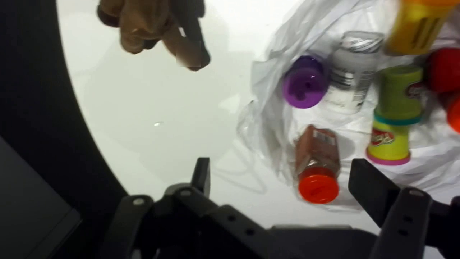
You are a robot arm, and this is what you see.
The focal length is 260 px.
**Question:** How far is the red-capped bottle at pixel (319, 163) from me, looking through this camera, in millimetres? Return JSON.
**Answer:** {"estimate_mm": 303}

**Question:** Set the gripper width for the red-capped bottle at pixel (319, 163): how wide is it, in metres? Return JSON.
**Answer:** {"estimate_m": 0.053}

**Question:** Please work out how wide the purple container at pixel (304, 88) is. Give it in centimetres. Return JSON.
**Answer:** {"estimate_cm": 4.8}

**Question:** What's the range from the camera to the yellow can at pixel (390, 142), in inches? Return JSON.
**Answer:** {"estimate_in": 12.3}

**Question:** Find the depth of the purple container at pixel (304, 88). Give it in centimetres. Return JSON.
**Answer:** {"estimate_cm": 28.7}

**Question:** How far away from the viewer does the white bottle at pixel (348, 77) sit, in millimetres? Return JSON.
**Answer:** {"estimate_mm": 283}

